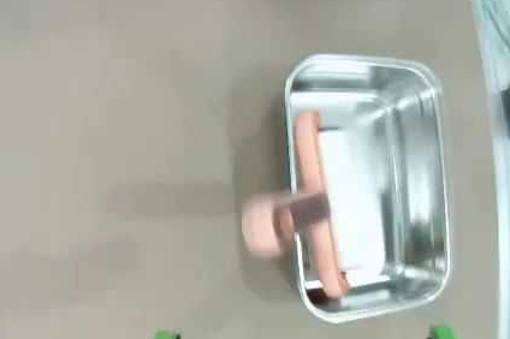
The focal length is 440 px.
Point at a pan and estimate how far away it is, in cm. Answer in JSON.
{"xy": [397, 189], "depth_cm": 37.5}
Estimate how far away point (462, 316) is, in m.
0.412
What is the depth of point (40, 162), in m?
0.279
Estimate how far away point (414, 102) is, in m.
0.343
